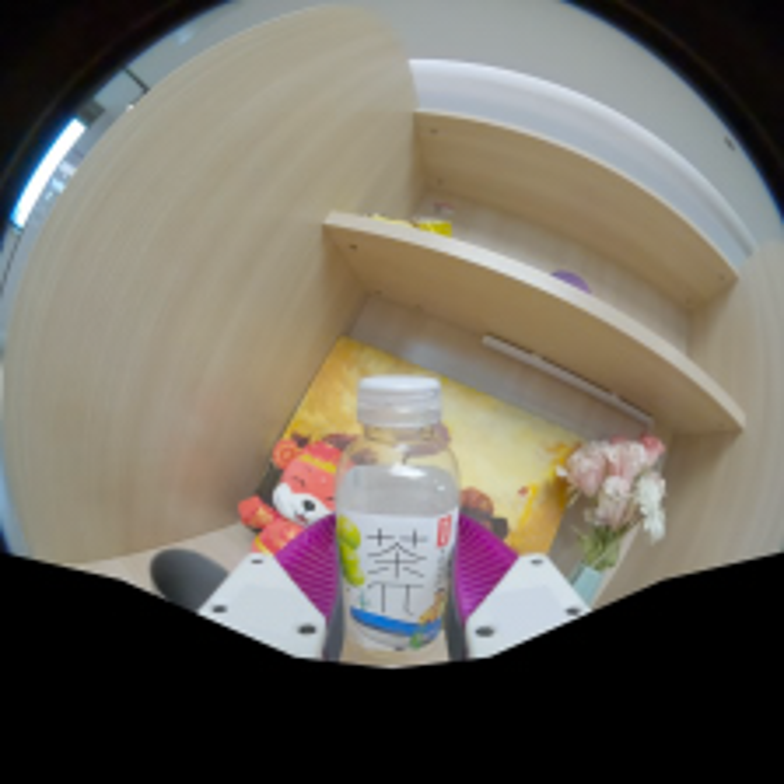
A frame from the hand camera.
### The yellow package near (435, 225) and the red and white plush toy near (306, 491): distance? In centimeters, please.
Approx. 39.2 cm.

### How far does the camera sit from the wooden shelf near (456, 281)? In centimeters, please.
Approx. 38.9 cm.

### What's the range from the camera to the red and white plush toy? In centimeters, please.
Approx. 38.1 cm.

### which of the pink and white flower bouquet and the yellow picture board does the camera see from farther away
The yellow picture board.

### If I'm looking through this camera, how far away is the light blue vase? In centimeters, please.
Approx. 32.2 cm.

